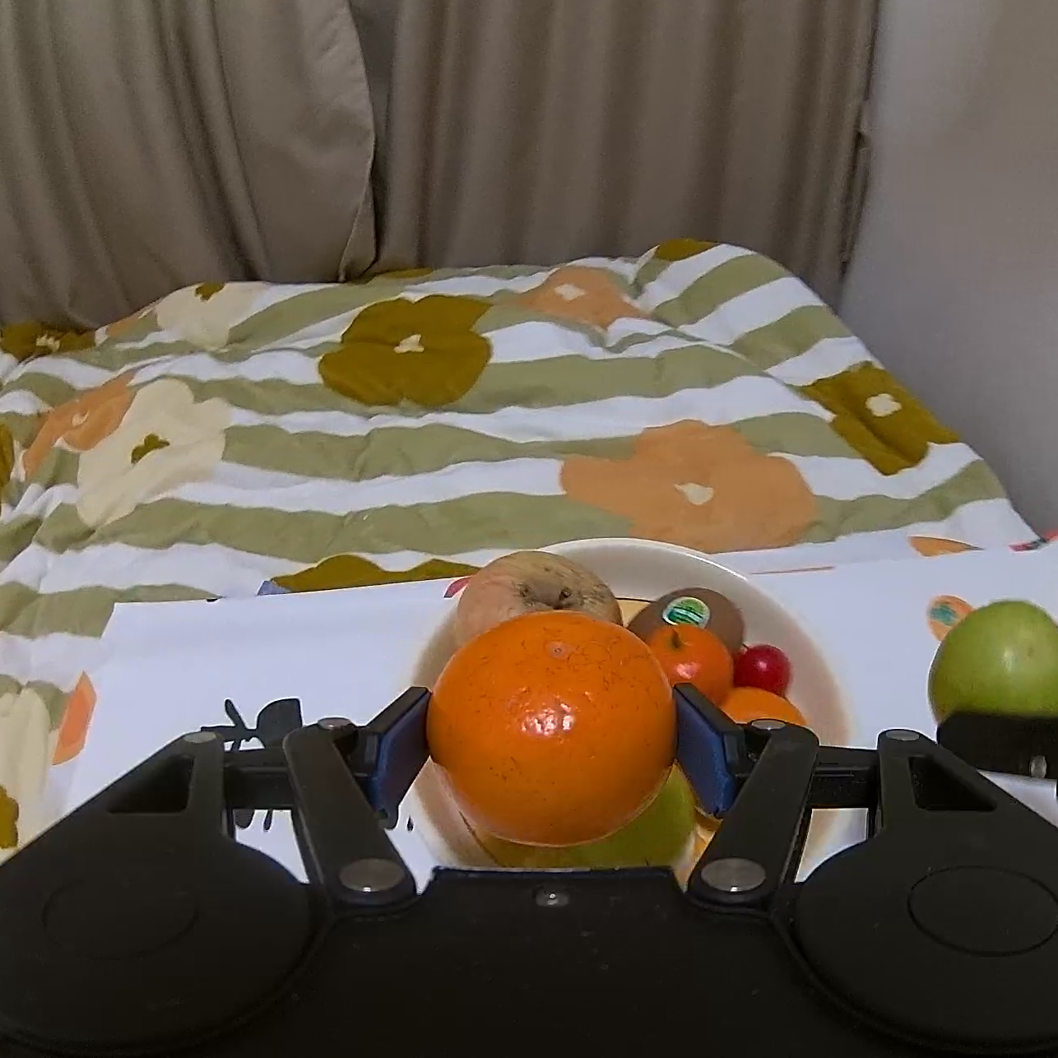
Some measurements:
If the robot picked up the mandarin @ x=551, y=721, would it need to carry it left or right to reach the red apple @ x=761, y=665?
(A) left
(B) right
B

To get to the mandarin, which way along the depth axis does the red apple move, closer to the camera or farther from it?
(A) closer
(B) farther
A

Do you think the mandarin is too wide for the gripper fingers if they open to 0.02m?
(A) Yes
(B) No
A

